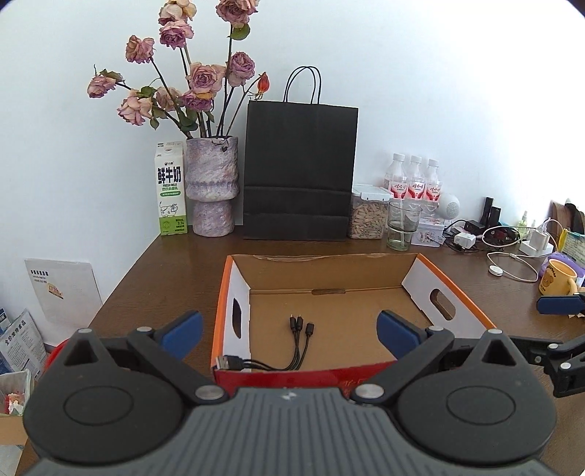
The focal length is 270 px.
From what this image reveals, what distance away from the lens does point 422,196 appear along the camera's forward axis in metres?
0.712

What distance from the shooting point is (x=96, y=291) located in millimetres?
812

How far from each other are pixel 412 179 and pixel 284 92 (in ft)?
1.384

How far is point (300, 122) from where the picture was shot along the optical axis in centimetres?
56.9

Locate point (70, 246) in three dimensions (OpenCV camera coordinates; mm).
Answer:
(-777, 4, 736)

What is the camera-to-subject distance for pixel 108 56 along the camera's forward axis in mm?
516

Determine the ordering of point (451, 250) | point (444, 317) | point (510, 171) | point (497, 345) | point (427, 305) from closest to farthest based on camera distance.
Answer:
point (497, 345), point (444, 317), point (427, 305), point (451, 250), point (510, 171)

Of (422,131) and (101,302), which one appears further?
(101,302)

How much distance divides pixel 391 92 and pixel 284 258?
1.876ft

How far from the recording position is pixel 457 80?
620mm

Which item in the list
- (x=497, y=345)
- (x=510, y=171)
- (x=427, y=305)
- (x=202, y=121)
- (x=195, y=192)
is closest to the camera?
(x=497, y=345)

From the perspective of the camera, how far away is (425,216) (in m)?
0.709

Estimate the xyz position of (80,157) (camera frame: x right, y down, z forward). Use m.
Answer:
(-0.647, -0.271, 0.628)

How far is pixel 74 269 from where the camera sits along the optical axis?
770mm

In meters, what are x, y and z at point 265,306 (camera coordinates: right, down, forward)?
(-0.038, 0.094, 0.413)

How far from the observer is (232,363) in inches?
8.78

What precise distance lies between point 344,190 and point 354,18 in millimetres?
502

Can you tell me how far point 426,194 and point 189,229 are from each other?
0.672 m

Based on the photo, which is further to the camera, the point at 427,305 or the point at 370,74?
the point at 370,74

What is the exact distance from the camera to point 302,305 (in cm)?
42.1

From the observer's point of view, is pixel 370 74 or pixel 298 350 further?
pixel 370 74

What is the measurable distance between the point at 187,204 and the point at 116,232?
0.297 meters

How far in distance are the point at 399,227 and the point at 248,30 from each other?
21.93 inches
